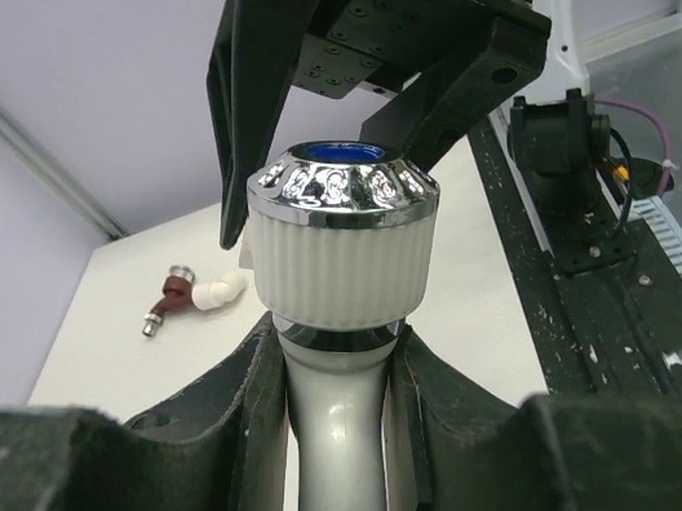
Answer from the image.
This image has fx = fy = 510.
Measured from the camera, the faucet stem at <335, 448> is 10.7 cm away.
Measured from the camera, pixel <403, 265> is 9.7 cm away.
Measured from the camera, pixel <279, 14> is 13.7 cm away.
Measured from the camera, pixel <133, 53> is 74.5 cm away.
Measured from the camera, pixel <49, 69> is 76.1 cm away.
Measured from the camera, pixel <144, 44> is 73.5 cm away.
